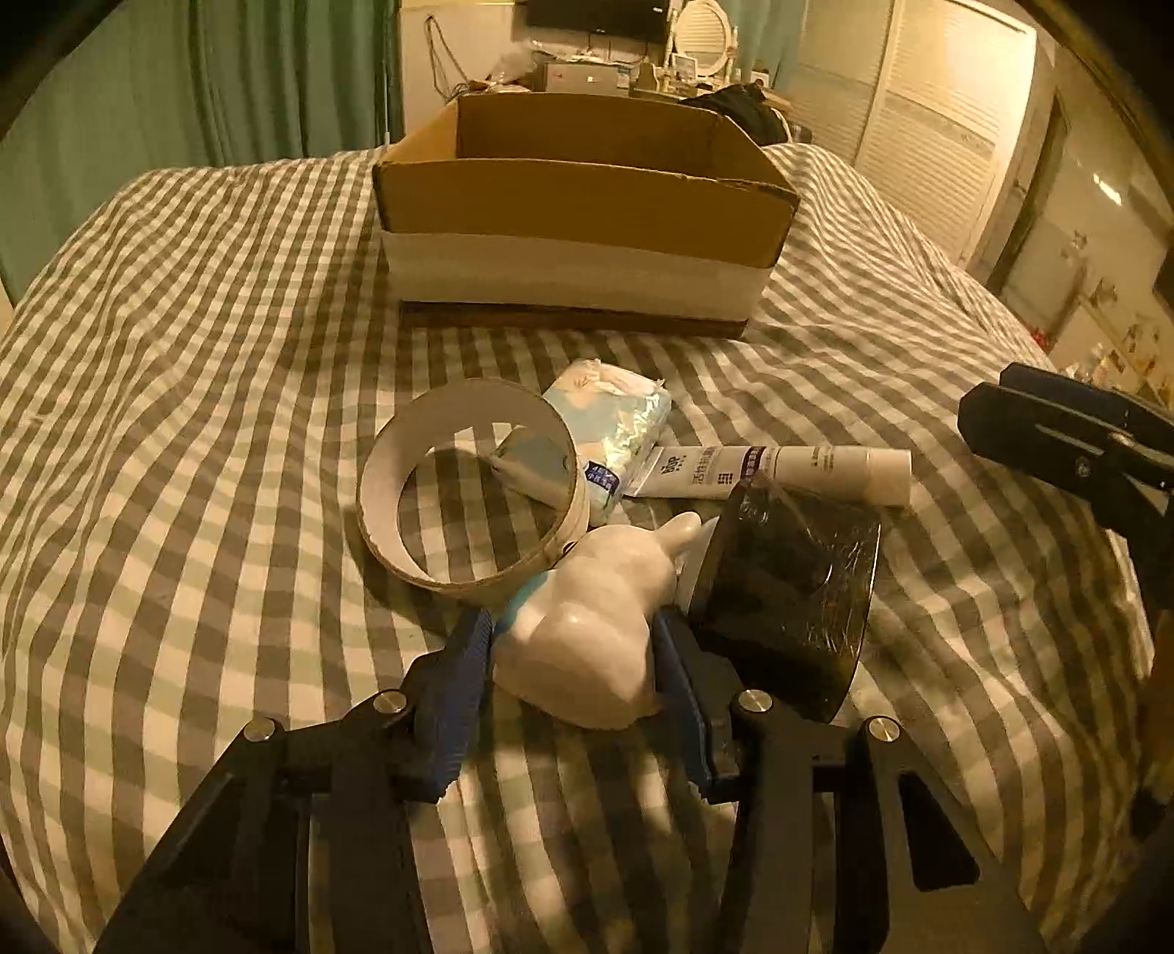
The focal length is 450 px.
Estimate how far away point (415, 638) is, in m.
0.137
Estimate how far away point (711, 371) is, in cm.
23.0
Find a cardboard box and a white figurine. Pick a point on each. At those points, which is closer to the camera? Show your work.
Cardboard box: pixel (621, 210), depth ~ 18.3 cm
White figurine: pixel (572, 650), depth ~ 10.1 cm
Compare the depths: 10.1 < 18.3
Closer to the camera: white figurine
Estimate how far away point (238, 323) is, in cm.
20.7
